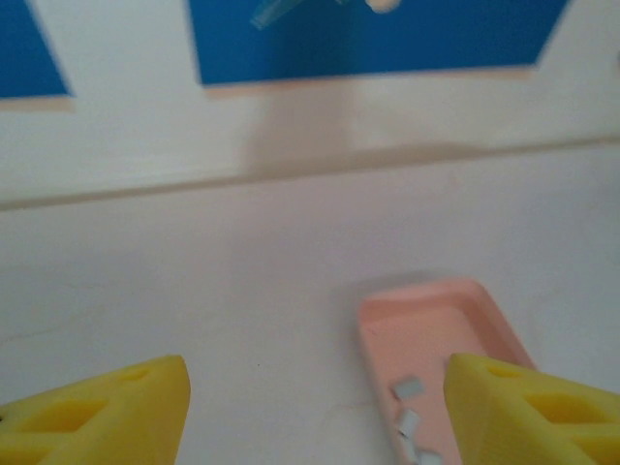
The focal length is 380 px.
* **the pink tray at (414, 326) range from camera (inches):** 15
